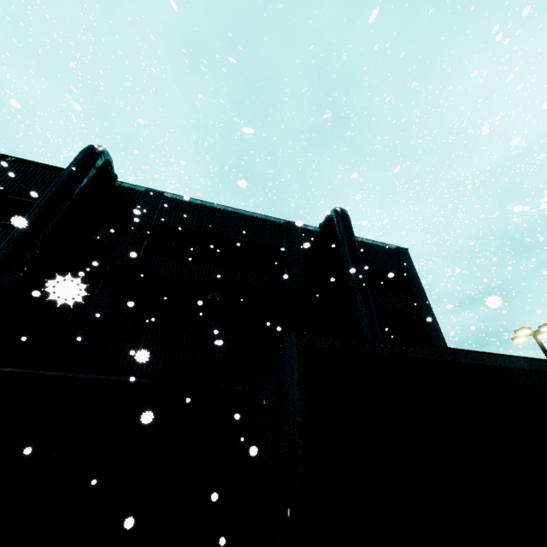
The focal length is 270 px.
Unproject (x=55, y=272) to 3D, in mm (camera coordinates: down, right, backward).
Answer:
(-51, -8717, -10961)

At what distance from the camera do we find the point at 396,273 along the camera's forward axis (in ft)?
56.6

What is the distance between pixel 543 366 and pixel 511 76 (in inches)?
307

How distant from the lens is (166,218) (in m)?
14.4

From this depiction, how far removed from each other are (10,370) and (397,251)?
64.7 feet

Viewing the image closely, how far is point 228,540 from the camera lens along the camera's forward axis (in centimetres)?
782

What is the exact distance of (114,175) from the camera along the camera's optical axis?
15.2 meters

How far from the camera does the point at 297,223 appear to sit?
434 centimetres

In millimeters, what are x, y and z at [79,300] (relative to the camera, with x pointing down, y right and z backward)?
(127, -915, -1287)

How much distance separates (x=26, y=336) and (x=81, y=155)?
8304 millimetres

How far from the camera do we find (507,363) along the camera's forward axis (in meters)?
4.51

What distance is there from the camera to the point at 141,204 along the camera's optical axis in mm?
14141

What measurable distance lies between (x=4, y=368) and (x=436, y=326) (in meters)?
18.5

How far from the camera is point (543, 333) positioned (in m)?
17.5

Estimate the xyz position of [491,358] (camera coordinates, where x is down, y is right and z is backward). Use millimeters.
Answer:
(1399, 3593, -4500)

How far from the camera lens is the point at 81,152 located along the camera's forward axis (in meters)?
12.8

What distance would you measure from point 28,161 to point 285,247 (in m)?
13.7
